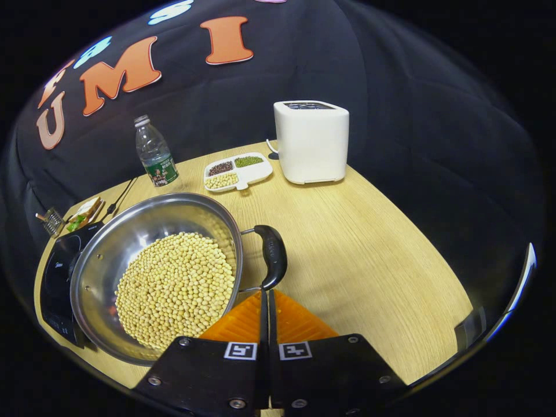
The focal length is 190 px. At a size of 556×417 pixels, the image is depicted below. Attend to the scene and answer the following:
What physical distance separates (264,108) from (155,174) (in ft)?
1.560

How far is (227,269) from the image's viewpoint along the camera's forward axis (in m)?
0.208

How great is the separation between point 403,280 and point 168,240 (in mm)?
340

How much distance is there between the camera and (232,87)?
0.492 metres

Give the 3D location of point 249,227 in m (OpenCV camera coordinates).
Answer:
(-0.044, 0.033, 0.283)

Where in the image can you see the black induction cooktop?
(55,272)

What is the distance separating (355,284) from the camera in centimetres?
18.4

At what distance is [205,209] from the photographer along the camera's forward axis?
0.239 metres

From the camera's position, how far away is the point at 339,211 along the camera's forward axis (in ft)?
0.947

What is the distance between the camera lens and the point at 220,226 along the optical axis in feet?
0.742

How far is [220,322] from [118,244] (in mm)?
255

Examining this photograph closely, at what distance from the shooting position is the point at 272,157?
0.479 metres

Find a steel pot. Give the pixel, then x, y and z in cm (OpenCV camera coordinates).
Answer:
(125, 243), at (-24.8, 6.4, 22.2)

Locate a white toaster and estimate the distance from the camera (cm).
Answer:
(311,142), 29.2 cm

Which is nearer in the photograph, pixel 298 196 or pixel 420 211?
pixel 298 196

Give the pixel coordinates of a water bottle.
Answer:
(156, 153)

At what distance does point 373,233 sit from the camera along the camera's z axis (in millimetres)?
242

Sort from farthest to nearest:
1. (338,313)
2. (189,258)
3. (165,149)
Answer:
(165,149), (189,258), (338,313)

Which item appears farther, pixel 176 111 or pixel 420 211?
pixel 420 211

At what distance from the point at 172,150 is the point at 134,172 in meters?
0.196

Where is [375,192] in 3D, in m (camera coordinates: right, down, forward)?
(0.186, -0.035, 0.317)
